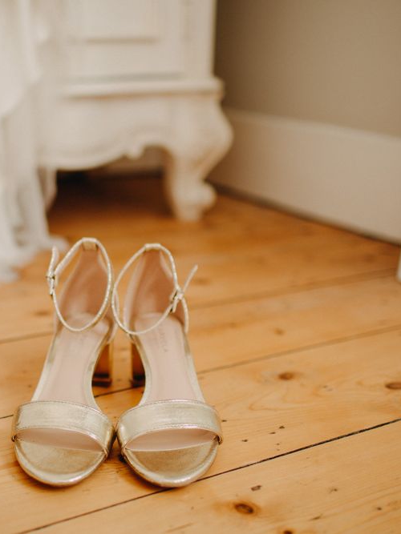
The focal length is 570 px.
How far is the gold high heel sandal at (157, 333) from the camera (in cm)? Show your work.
Edge pixels: (160, 244), (166, 487)
Real size ≈ 29.8 cm
Apparent size = sqrt((166 - 160)^2 + (487 - 244)^2) = 243 px
Distance = focal length * real size / apparent size = 570 * 29.8 / 243 = 69.9 cm
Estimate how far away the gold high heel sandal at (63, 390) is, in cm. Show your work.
Edge pixels: (101, 243), (48, 485)
Real size ≈ 30.4 cm
Apparent size = sqrt((101 - 48)^2 + (485 - 243)^2) = 248 px
Distance = focal length * real size / apparent size = 570 * 30.4 / 248 = 69.9 cm
